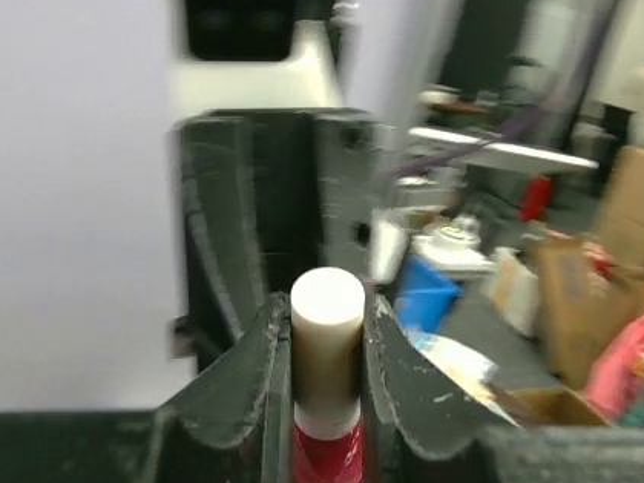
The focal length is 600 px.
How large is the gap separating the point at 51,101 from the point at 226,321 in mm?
490

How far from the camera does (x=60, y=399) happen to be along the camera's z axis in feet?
2.31

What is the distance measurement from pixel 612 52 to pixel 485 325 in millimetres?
2302

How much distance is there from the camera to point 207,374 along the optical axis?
9.4 cm

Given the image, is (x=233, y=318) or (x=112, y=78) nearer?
(x=233, y=318)

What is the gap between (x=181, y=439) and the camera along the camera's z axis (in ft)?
0.14

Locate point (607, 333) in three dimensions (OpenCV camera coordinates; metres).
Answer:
(1.208, 0.388, 2.518)

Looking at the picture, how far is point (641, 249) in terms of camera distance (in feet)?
12.21

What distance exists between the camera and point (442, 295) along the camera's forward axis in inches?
43.54

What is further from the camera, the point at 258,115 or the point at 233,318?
the point at 258,115

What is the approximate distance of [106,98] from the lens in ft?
1.96

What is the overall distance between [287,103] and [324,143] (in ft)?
0.10

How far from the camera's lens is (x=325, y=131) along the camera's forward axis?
197 millimetres

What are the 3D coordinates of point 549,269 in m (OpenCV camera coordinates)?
(1.053, 0.127, 2.763)

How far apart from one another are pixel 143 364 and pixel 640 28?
423.7 cm

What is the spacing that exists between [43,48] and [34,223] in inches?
6.94

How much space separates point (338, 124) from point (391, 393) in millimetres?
128

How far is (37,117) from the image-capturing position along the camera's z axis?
57.9cm

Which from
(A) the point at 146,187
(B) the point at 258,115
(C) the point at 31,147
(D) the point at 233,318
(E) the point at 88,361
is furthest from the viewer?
(E) the point at 88,361

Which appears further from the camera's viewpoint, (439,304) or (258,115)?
(439,304)

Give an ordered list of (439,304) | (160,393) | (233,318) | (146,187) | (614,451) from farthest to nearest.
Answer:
(439,304) > (160,393) > (146,187) > (233,318) > (614,451)

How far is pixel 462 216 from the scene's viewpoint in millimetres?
1445

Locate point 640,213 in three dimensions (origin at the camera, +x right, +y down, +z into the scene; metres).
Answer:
(2.001, -0.174, 3.733)
